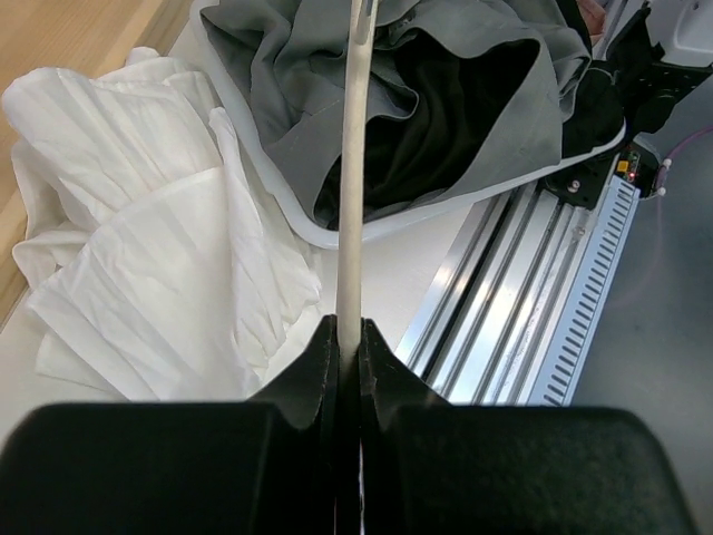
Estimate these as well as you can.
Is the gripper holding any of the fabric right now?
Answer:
No, none that I can see
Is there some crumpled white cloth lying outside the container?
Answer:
Yes, on the left
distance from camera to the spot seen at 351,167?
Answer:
Approx. 121 millimetres.
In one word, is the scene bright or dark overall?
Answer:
Bright
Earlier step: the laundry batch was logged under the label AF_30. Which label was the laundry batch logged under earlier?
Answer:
The laundry batch was logged under the label AF_30.
